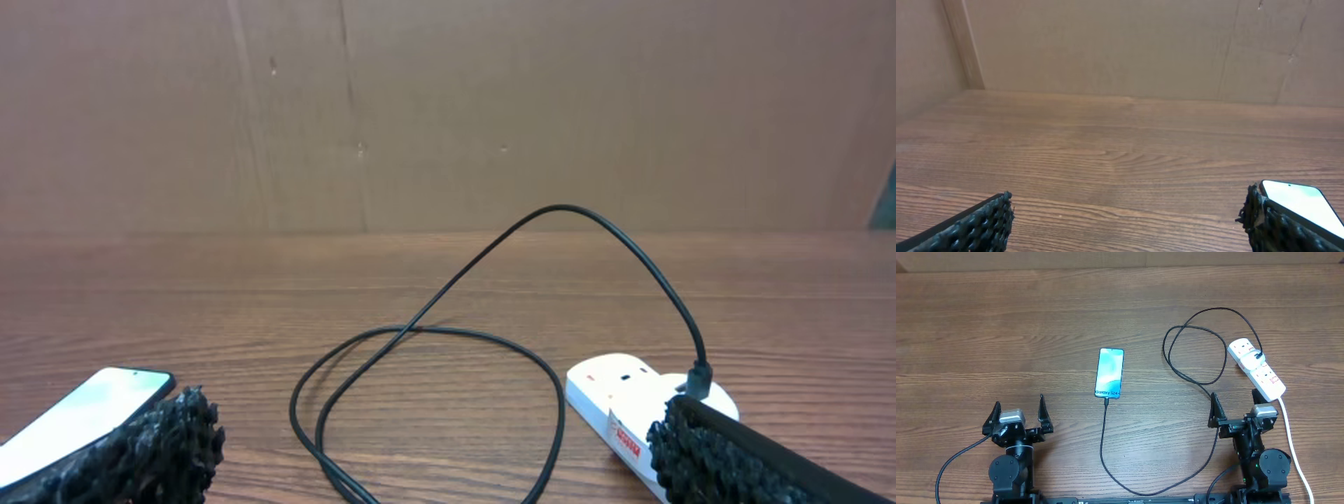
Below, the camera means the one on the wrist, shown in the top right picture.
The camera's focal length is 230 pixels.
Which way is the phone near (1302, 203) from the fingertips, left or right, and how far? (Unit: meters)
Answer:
right: 0.239
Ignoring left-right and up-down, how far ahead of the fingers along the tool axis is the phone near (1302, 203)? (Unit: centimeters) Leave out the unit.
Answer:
15.1
